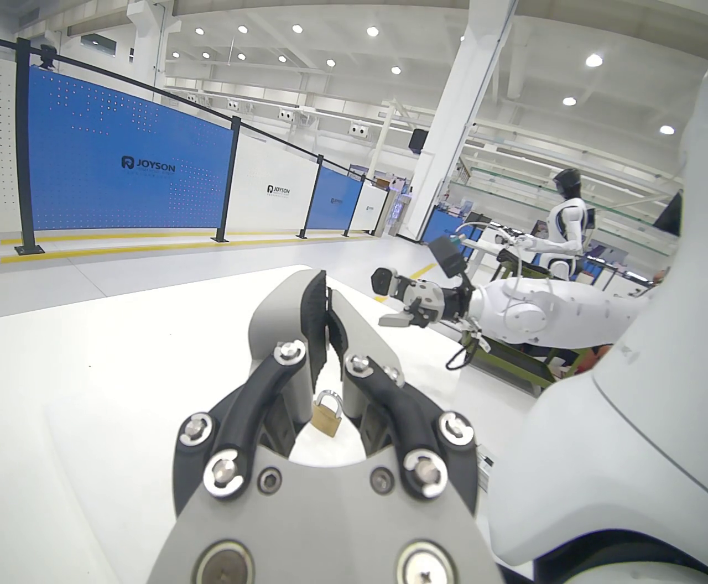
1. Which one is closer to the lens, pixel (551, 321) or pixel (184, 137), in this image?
pixel (551, 321)
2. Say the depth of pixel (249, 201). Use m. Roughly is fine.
about 2.8m
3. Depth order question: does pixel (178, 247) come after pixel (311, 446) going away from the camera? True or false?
true
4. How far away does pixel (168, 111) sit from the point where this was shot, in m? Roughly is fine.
about 1.8m
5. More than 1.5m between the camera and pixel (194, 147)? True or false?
true
